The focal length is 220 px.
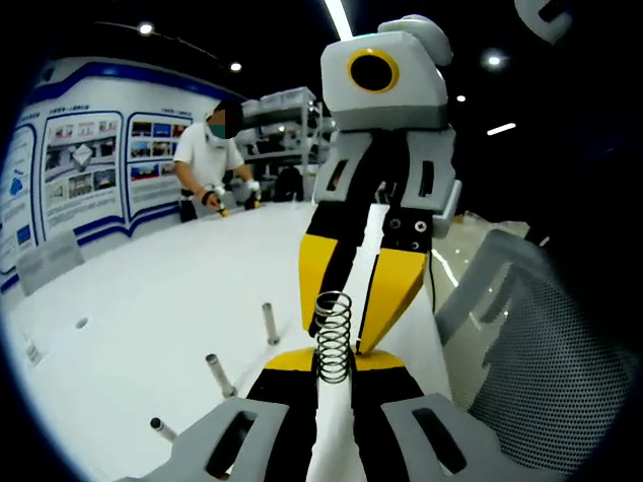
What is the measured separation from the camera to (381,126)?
120mm

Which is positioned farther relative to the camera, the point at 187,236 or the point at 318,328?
the point at 187,236

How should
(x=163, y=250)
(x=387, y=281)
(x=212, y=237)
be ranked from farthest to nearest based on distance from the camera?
(x=212, y=237)
(x=163, y=250)
(x=387, y=281)

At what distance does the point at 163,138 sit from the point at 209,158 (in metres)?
1.376

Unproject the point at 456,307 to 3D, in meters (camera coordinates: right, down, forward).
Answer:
(0.196, 0.096, 0.256)

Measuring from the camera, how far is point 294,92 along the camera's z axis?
6.495ft

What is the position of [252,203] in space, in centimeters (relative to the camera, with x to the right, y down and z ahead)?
(-48.1, -26.1, 142.2)

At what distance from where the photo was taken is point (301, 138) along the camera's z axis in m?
1.999

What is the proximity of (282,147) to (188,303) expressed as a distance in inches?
91.10

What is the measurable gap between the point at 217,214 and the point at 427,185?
1.408m

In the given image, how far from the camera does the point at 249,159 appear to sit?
2.287m

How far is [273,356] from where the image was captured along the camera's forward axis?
229 millimetres

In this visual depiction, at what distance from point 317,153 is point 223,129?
186.3 cm

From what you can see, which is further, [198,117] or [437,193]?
[198,117]

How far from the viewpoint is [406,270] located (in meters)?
0.082

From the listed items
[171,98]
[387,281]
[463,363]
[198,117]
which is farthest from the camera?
[198,117]

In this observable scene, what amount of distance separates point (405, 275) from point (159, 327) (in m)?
0.359

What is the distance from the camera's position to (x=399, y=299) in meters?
0.080

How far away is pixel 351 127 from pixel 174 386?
30.5 cm

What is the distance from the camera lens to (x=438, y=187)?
0.303 feet

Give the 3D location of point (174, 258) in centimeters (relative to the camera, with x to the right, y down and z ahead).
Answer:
(-44.5, 4.9, 54.2)

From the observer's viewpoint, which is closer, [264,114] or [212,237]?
[212,237]

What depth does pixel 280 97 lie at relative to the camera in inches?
81.14
